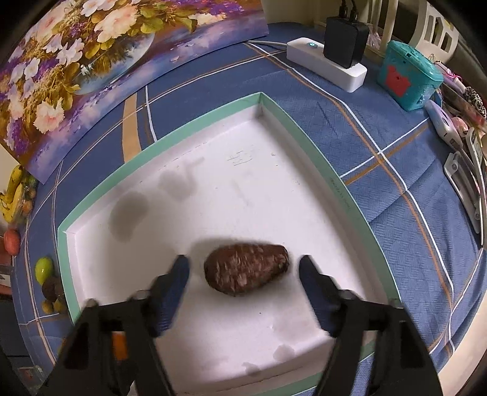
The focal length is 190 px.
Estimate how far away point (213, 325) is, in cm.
12.5
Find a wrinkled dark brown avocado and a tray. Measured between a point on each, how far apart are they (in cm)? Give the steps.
Wrinkled dark brown avocado: at (239, 268), depth ≈ 10.7 cm
Tray: at (239, 174), depth ≈ 15.8 cm
Difference across the image ≈ 6.5 cm
Depth difference = 15.8 − 10.7 = 5.1 cm
Total distance = √(difference across the image² + depth difference²) = √(6.5² + 5.1²) = 8.3 cm
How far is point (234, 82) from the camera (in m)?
0.199
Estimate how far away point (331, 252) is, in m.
0.128
